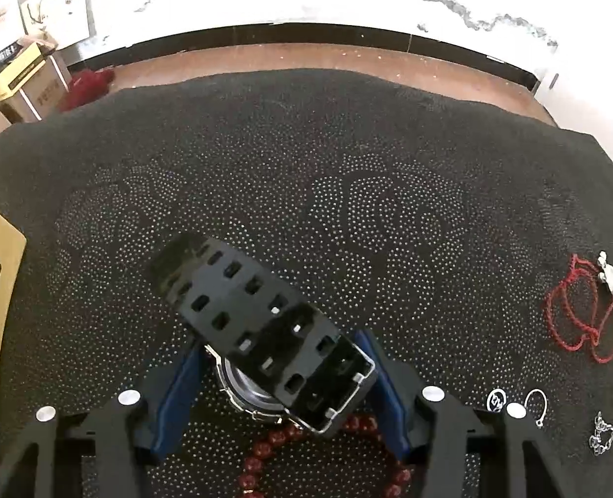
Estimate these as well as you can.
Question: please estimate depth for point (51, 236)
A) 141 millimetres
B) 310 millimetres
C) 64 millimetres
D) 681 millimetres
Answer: A) 141 millimetres

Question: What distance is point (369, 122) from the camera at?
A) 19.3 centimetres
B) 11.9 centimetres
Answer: A) 19.3 centimetres

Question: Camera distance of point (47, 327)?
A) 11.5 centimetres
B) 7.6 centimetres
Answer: A) 11.5 centimetres

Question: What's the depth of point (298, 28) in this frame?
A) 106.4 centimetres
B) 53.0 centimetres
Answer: A) 106.4 centimetres

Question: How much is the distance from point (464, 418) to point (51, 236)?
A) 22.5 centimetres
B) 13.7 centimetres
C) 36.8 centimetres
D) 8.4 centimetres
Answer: A) 22.5 centimetres

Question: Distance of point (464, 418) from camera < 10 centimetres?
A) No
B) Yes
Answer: B) Yes

